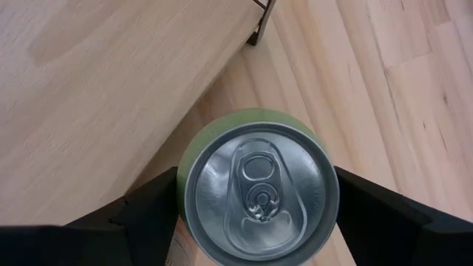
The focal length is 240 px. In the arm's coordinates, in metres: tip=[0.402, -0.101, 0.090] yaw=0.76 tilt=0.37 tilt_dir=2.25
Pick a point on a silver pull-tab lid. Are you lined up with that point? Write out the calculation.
Silver pull-tab lid: pixel (256, 185)
Where the gripper would land: (258, 174)
Offset right in the picture ≈ -0.004 m
Offset up in the picture ≈ 0.001 m
Picture right, in the arm's axes = (cos(yaw), sin(yaw)) = (cos(0.76), sin(0.76)) = (0.725, 0.689)
Picture up, in the arm's axes = (-sin(yaw), cos(yaw)) = (-0.689, 0.725)
Move = offset right × picture right + offset up × picture up = -0.004 × (0.725, 0.689) + 0.001 × (-0.689, 0.725) = (-0.004, -0.002) m
Target = tip + move = (0.402, -0.101) + (-0.004, -0.002) = (0.398, -0.103) m
Distance to move = √((-0.004)² + (-0.002)²) = 0.004 m
Lined up (within 0.02 m)? 0.004 < 0.02, so yes
